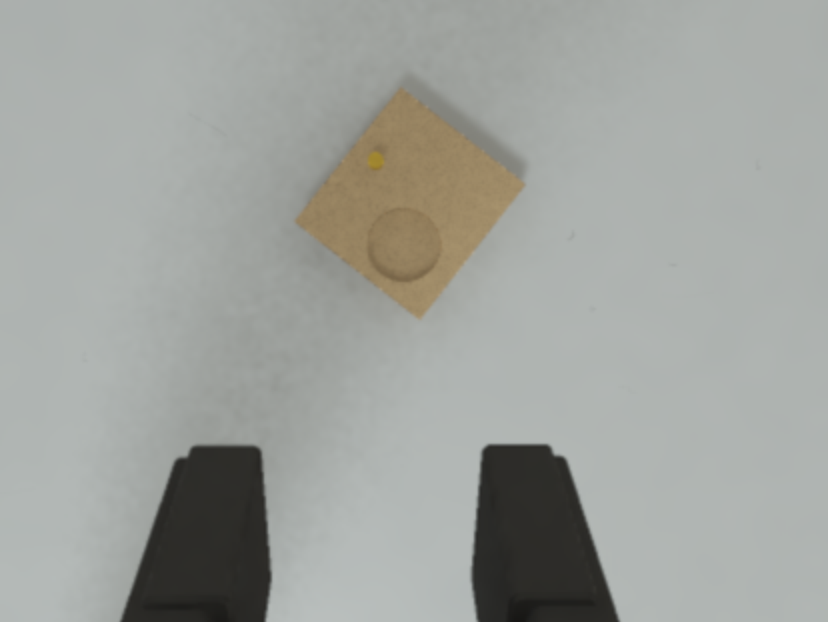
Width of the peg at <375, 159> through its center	0.7 cm
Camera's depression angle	88°
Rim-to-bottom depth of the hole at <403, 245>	0.5 cm
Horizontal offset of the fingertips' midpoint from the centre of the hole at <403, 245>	6.0 cm
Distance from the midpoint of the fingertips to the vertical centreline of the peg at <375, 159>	9.9 cm
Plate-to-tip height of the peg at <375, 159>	0.7 cm
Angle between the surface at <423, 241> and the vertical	90°
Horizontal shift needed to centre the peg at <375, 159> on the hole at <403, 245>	4.2 cm
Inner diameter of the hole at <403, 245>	3.6 cm
